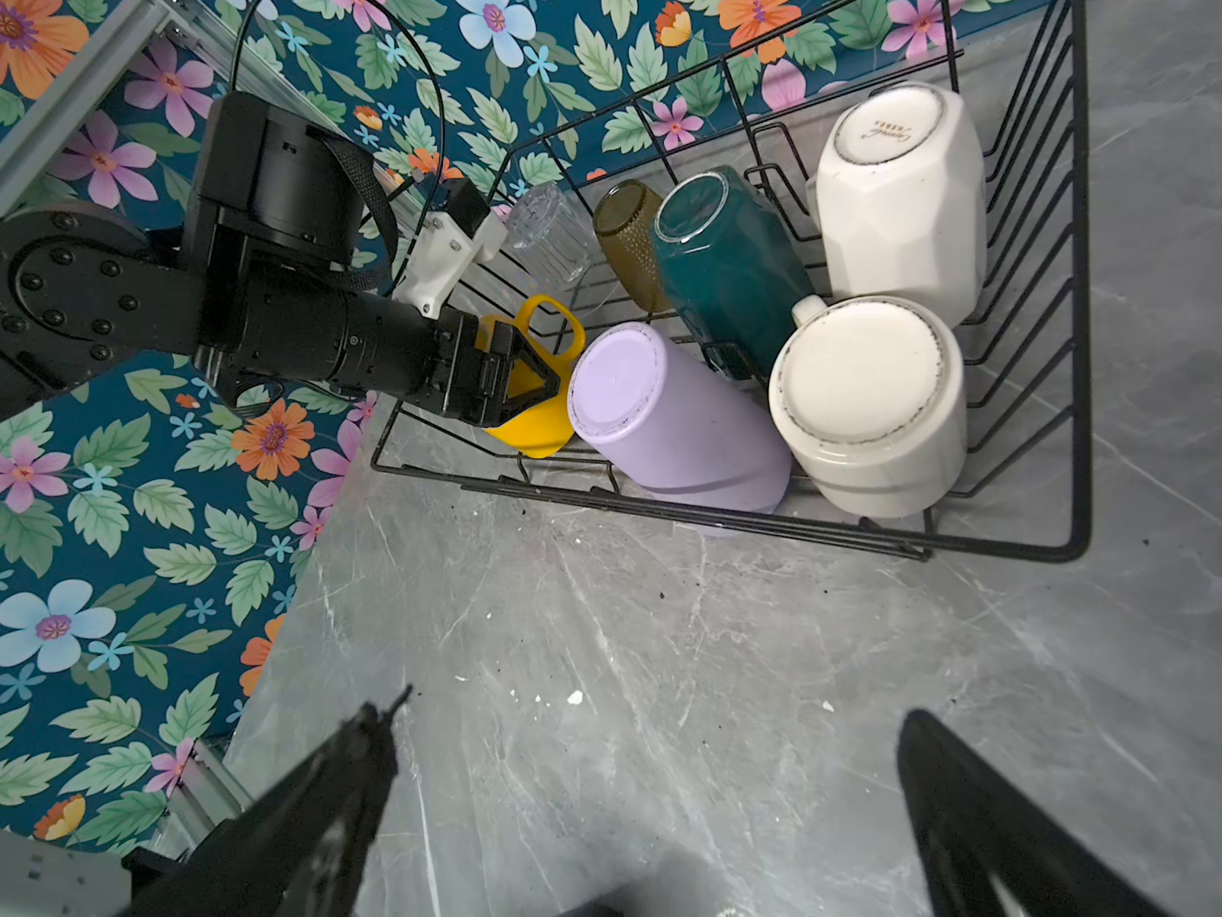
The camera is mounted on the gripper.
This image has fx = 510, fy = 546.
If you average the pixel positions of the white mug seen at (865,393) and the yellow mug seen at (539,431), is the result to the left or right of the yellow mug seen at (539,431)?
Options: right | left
right

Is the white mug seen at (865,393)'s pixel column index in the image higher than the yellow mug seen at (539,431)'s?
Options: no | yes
yes

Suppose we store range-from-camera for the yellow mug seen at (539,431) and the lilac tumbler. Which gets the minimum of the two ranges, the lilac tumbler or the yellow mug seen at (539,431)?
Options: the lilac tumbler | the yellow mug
the lilac tumbler

